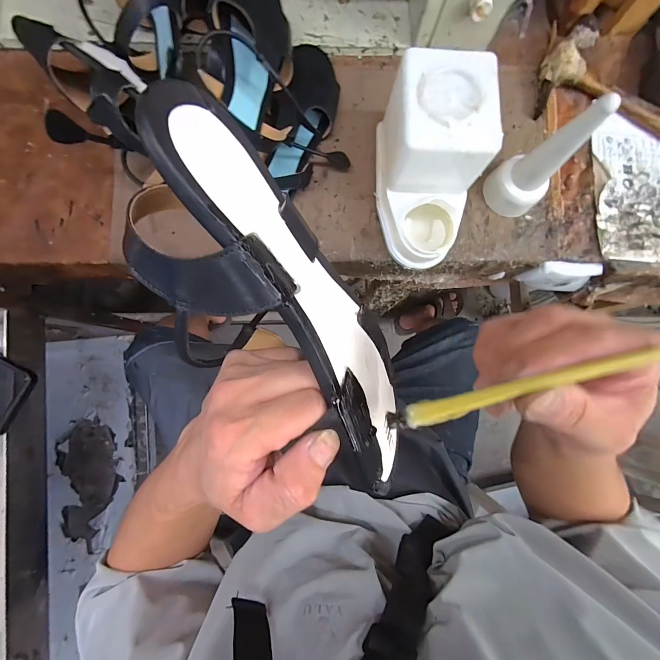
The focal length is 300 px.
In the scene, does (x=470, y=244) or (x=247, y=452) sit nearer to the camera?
(x=247, y=452)

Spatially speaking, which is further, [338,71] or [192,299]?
[338,71]

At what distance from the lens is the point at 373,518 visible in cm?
31.3

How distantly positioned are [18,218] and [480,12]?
63.2 centimetres

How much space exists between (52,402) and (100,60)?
0.593 m

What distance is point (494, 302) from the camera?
1.098 meters

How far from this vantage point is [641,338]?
0.133 meters

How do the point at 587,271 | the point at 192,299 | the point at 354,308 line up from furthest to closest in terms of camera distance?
the point at 587,271, the point at 354,308, the point at 192,299

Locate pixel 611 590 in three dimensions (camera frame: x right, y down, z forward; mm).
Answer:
(201, 186, 217)

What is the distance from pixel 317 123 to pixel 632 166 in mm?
446

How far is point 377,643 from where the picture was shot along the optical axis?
7.70 inches

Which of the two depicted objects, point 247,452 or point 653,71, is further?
point 653,71

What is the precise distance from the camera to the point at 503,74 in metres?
0.452

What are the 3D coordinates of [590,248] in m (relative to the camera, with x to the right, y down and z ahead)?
(0.355, -0.111, 0.414)

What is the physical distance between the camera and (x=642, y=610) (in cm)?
20.2

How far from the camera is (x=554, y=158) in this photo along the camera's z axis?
336 mm

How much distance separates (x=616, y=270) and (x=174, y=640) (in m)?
0.613

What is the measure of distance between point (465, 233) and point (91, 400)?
73.6 centimetres

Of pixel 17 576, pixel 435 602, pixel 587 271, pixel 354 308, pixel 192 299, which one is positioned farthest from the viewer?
pixel 587 271

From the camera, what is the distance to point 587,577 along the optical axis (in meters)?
0.228

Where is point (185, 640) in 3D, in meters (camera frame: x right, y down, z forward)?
(-0.102, 0.219, 0.215)

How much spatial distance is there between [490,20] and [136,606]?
72.4 centimetres

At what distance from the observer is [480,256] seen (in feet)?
1.348
